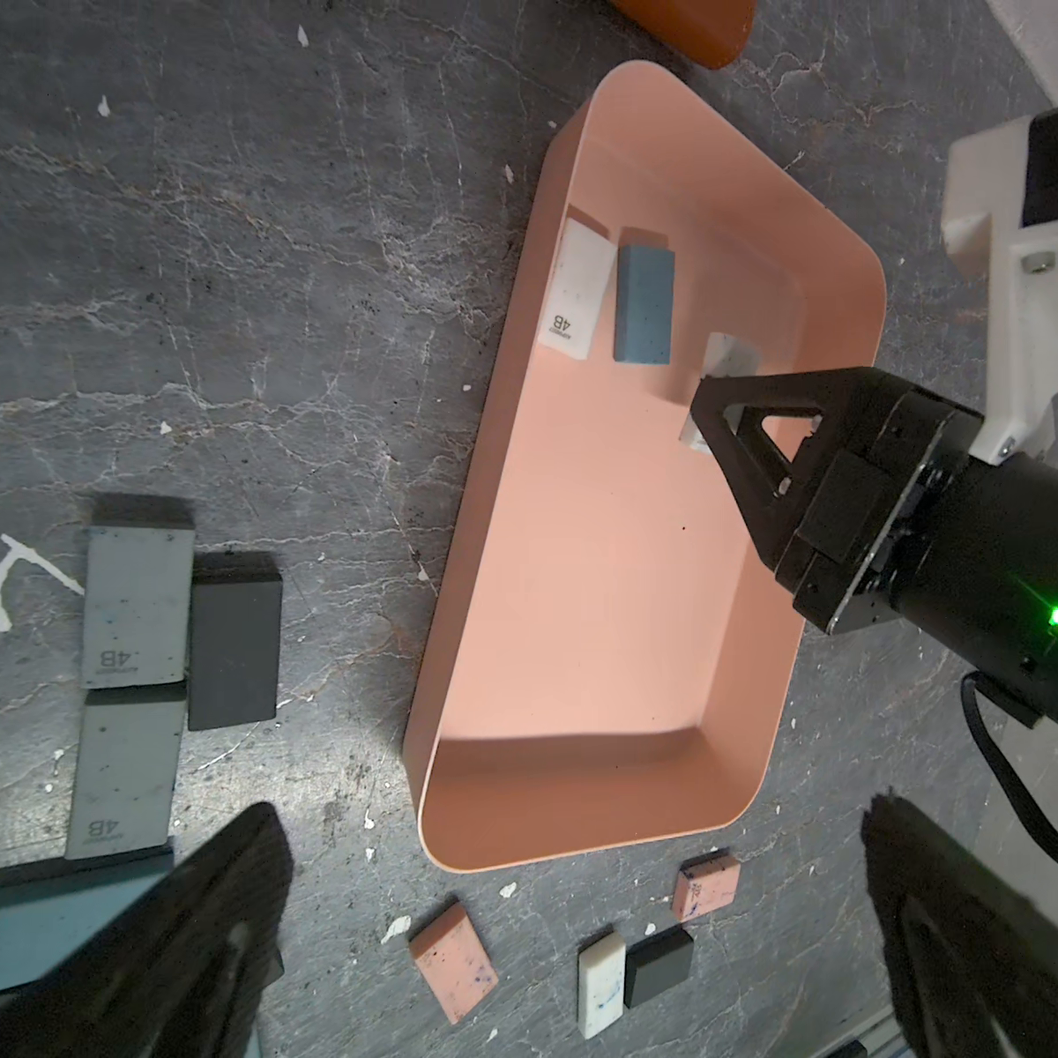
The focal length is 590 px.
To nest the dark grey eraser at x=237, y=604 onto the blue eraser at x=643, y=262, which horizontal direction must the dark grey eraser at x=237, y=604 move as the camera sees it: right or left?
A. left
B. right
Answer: B. right
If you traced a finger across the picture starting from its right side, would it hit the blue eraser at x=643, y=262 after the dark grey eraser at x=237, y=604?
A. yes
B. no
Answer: B. no
